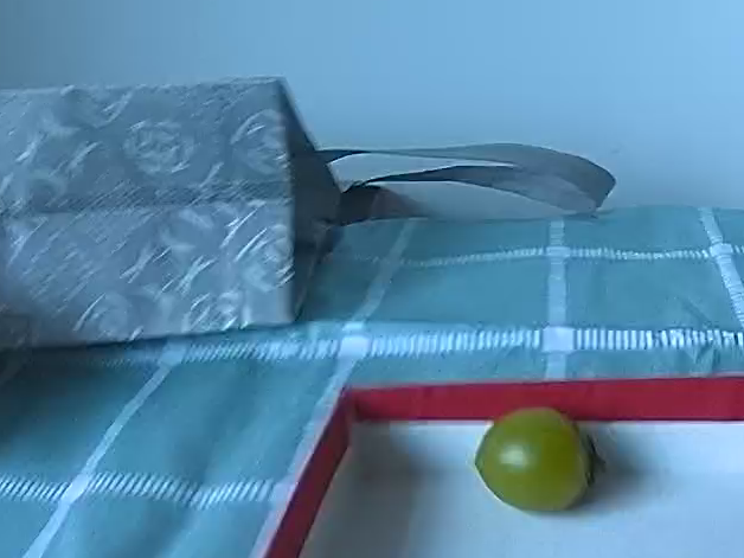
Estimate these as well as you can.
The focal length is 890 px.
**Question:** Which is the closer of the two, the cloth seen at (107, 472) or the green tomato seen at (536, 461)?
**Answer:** the green tomato

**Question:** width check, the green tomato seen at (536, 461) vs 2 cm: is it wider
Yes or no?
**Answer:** yes

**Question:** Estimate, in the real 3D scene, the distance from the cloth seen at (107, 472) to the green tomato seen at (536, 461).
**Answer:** about 16.8 cm

